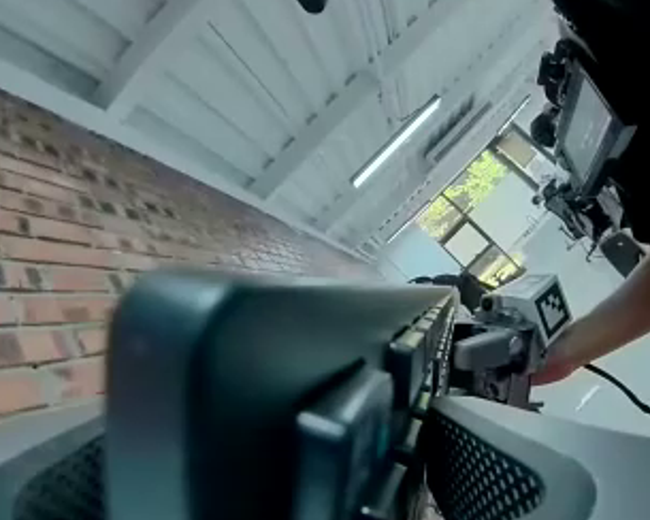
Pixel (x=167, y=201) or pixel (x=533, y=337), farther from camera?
Looks like pixel (x=167, y=201).
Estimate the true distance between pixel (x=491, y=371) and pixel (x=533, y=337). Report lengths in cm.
I'd say 6.2 centimeters.
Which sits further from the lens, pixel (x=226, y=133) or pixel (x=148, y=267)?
Looks like pixel (x=226, y=133).
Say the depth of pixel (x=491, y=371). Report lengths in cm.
35.1 centimeters, roughly.
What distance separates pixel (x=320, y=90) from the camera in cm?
Its depth is about 235.7 centimeters.
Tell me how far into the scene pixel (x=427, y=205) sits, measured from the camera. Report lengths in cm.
620.9 centimeters, roughly.
